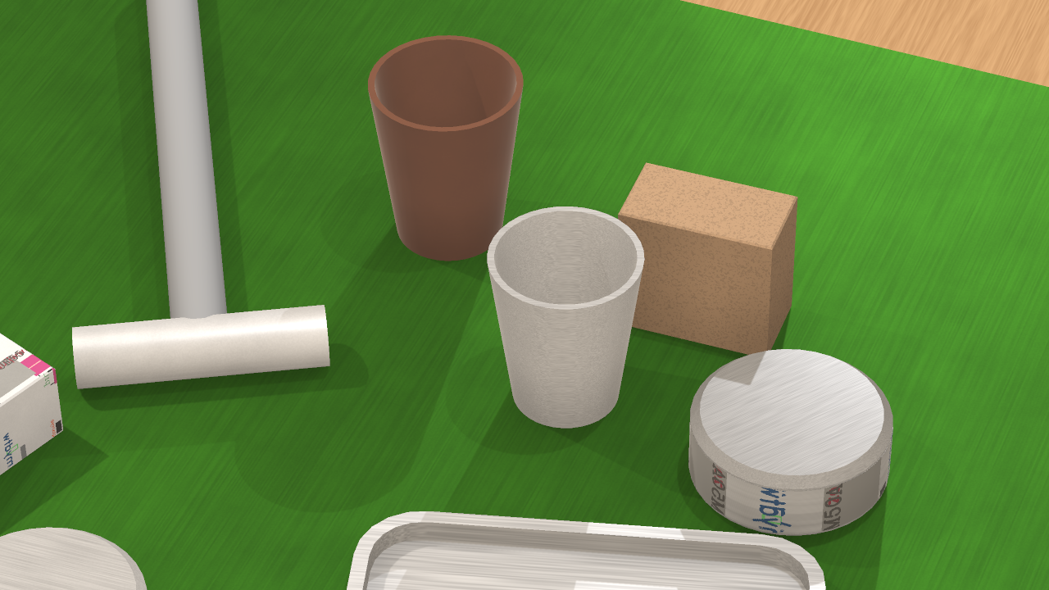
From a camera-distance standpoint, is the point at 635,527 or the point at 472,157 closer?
the point at 635,527

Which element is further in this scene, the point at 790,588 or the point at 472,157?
the point at 472,157

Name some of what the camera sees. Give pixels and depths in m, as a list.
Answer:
- hammer (192,249): 1.565 m
- can (790,442): 1.455 m

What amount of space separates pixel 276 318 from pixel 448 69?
0.486 ft

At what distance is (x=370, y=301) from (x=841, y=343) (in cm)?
21.1

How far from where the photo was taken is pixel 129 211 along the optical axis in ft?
5.330

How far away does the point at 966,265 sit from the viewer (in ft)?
5.220

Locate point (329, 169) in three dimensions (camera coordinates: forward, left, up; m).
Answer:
(1.646, 0.091, 0.059)

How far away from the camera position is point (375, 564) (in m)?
1.449

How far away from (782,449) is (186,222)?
304 millimetres

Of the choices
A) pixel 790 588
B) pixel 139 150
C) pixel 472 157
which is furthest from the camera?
pixel 139 150

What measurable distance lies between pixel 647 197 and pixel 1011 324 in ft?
0.576

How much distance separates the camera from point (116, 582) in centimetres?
139.8

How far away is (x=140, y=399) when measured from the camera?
1529mm

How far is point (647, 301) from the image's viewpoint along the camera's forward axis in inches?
60.93

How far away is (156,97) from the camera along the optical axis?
5.437 feet

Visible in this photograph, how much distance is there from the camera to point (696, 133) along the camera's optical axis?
1.664 metres

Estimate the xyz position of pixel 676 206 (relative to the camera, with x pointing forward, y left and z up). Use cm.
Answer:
(152.3, -6.6, 3.8)
